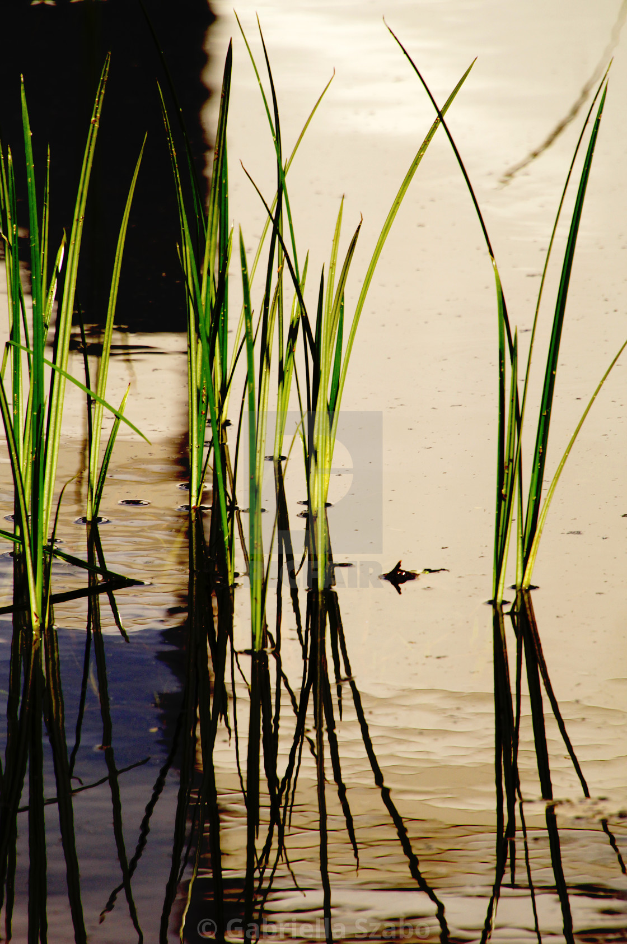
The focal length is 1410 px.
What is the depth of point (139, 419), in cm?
193.0
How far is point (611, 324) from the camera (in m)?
2.29
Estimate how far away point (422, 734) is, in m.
1.28
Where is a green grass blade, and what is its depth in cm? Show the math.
Location: (69, 305)
Endpoints: (42, 528), (107, 59)
Apparent size = √((107 − 42)² + (528 − 59)²) = 473 px
Real size ≈ 46.2 cm
Depth = focal length × real size ÷ apparent size = 1410 × 46.2 ÷ 473 = 137.7 cm
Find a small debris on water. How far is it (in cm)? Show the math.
Location: (406, 575)
Endpoints: (380, 579), (447, 568)
Apparent size = √((447 − 380)² + (579 − 568)²) = 68 px
Real size ≈ 7.3 cm
Depth = focal length × real size ÷ apparent size = 1410 × 7.3 ÷ 68 = 151.4 cm
